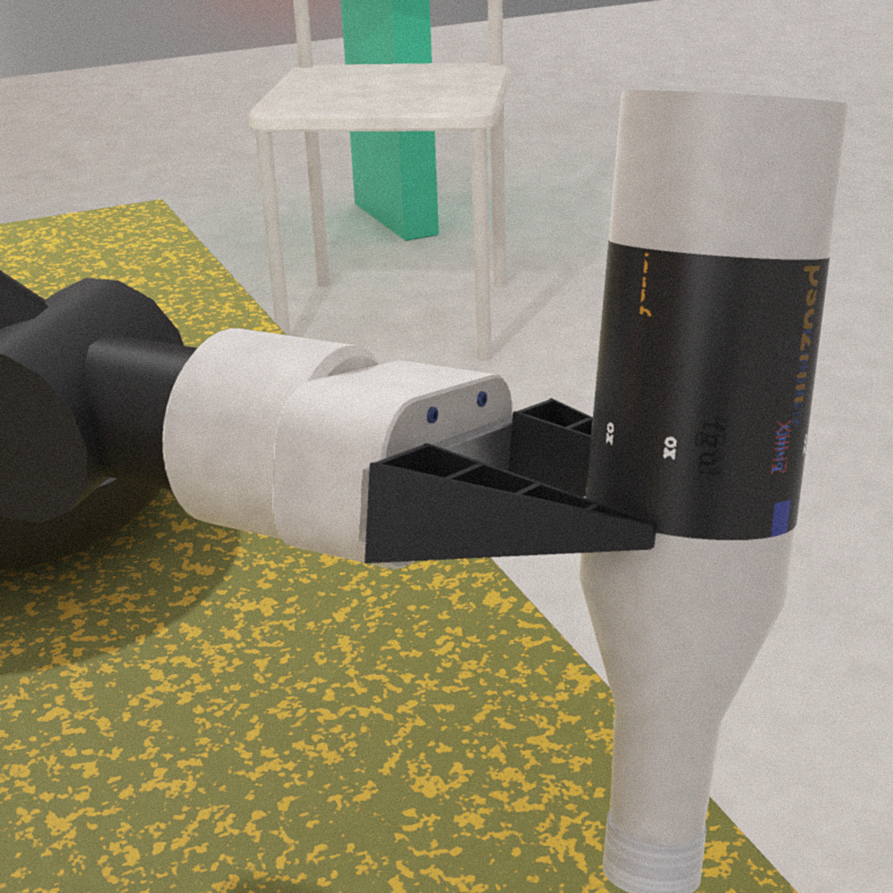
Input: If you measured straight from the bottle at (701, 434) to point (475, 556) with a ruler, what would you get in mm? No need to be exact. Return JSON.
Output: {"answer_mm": 69}
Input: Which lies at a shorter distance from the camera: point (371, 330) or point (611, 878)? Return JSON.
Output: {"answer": "point (611, 878)"}
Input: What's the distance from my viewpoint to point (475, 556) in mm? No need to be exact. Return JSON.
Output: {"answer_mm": 365}
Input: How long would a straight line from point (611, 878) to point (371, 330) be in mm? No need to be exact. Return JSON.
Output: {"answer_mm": 2283}
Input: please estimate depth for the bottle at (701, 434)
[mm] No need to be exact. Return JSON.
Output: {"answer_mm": 353}
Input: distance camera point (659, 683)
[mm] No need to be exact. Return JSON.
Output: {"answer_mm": 379}
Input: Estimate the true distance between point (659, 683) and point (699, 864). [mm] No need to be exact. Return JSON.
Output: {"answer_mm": 67}
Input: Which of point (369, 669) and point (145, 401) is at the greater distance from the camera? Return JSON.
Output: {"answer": "point (369, 669)"}
